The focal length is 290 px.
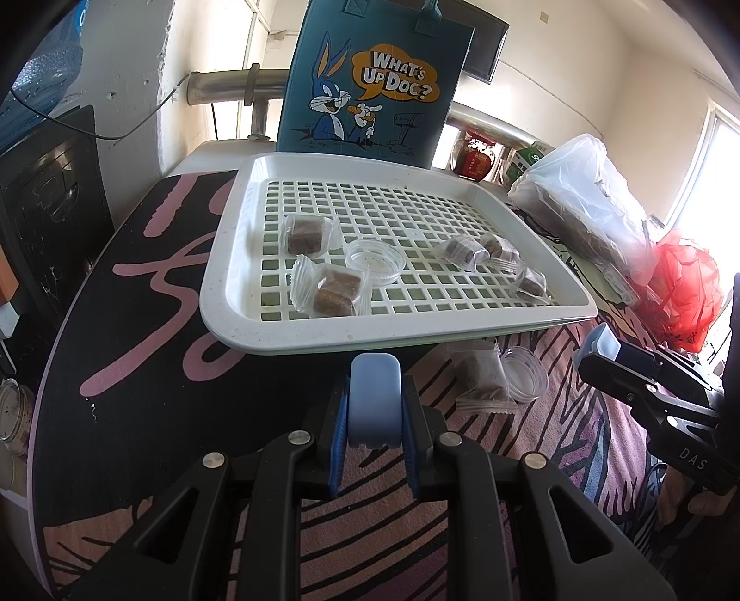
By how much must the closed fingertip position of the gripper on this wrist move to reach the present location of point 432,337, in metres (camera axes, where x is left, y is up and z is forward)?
(-0.030, 0.022, 0.006)

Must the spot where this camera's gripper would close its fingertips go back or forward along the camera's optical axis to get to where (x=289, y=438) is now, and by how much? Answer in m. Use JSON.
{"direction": "back", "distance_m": 0.053}

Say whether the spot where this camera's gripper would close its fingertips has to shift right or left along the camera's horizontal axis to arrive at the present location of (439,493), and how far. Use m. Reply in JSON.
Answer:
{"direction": "right", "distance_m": 0.019}

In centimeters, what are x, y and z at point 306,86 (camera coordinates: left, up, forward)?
(9.3, 31.7, 30.2)

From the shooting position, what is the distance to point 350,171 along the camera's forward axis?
29.9 centimetres

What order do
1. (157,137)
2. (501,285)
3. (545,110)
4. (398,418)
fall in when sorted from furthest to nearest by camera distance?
(545,110), (157,137), (501,285), (398,418)

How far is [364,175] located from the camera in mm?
307

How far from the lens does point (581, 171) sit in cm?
34.8

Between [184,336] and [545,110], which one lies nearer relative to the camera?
[184,336]

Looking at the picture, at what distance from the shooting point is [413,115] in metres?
0.37

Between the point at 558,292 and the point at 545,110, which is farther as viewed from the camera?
the point at 545,110

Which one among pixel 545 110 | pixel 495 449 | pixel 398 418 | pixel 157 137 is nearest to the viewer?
pixel 398 418

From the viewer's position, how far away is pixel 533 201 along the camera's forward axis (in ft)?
1.38

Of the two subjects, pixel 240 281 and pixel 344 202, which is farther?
pixel 344 202

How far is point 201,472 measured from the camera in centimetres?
5.9

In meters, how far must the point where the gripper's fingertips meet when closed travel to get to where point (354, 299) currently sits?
0.05

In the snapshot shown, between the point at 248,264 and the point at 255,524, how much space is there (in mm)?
156

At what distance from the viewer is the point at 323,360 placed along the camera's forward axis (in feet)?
0.50

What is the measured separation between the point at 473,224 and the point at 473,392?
0.746 feet

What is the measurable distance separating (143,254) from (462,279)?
0.26 meters

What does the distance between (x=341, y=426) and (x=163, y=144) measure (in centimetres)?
43.8

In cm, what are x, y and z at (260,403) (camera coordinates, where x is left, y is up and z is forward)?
(5.5, -4.6, 12.6)

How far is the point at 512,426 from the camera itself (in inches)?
5.83

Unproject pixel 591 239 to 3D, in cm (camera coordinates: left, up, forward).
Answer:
(-37.5, 12.1, 36.8)

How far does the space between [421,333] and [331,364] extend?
5.3 cm

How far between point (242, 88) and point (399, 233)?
1.269 feet

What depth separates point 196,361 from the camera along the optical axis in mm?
130
